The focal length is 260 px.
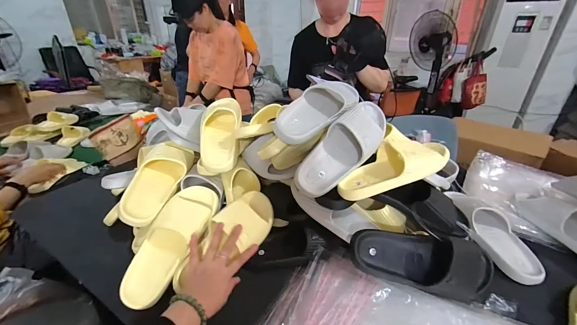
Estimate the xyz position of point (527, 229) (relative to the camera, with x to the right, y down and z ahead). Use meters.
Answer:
(0.609, 0.172, 0.660)

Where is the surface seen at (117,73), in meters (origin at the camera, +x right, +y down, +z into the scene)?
(-1.448, -0.748, 2.151)

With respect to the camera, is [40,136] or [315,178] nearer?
[315,178]

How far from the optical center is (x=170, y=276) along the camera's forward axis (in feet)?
1.643

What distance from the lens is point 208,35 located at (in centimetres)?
145.0

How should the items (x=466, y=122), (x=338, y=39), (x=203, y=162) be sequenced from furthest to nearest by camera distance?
(x=466, y=122) > (x=338, y=39) > (x=203, y=162)

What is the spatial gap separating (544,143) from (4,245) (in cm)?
261.2

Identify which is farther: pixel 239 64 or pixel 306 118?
pixel 239 64

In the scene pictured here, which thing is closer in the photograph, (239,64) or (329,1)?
(329,1)

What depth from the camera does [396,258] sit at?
0.507m

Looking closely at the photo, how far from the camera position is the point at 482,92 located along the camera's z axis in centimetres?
227.0

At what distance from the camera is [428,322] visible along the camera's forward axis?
43.9cm

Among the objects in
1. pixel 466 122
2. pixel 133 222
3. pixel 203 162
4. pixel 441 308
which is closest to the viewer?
pixel 441 308

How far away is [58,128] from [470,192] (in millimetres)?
1915

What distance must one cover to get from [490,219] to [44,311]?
1199 mm

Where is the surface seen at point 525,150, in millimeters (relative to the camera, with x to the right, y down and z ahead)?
(1463, -73, 1595)

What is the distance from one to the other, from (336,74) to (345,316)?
2.641 feet

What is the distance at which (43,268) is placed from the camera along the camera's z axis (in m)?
0.911

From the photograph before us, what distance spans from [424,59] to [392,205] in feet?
7.894

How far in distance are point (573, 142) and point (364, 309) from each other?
241.5 cm

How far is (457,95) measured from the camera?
2.371 m

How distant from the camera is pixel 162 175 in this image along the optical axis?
621 millimetres

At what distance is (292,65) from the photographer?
123.4cm
